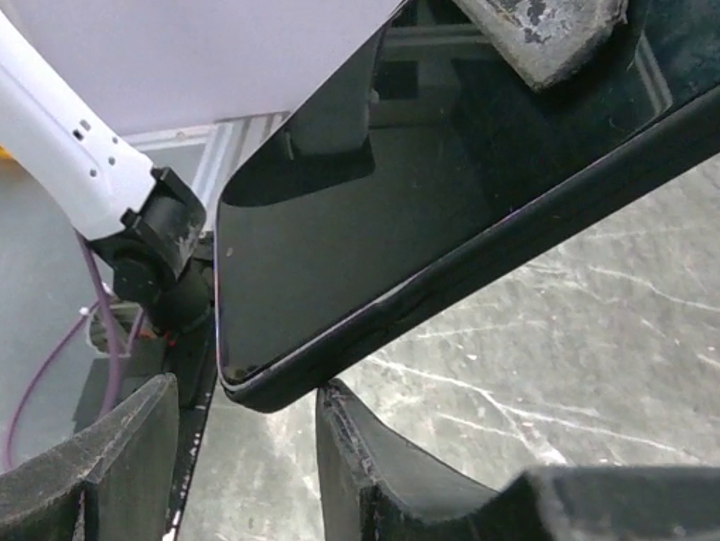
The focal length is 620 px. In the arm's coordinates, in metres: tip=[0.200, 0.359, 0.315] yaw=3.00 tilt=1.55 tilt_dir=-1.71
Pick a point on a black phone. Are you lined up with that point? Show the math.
Black phone: pixel (416, 184)
Going straight down, the gripper lands at: (247, 390)
Error right in the picture ≈ 0.047 m
Error up in the picture ≈ 0.014 m
Picture right, in the arm's axes = (cos(yaw), sin(yaw)) = (cos(3.00), sin(3.00)) = (-0.990, 0.141)
Picture up, in the arm's axes = (-sin(yaw), cos(yaw)) = (-0.141, -0.990)
Move = error right * picture right + error up * picture up = 0.047 * (-0.990, 0.141) + 0.014 * (-0.141, -0.990) = (-0.049, -0.007) m
Goal = tip + move = (0.200, 0.359) + (-0.049, -0.007) = (0.151, 0.352) m
Distance to move = sqrt((-0.049)^2 + (-0.007)^2) = 0.049 m
Lined up (within 0.02 m)? 0.049 >= 0.02, so no
